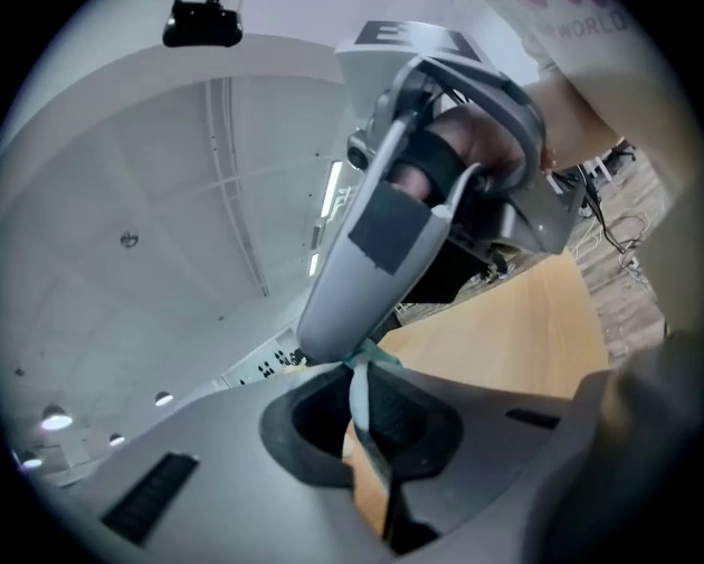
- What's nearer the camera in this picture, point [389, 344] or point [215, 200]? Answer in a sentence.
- Point [389, 344] is closer to the camera.
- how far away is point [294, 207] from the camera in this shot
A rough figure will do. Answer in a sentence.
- I'd say 3.2 meters.
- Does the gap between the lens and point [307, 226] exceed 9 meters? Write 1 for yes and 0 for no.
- 0
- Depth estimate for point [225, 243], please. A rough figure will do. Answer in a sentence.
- The depth is 2.7 meters.
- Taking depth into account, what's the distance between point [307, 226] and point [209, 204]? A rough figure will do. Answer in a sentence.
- I get 2.4 meters.
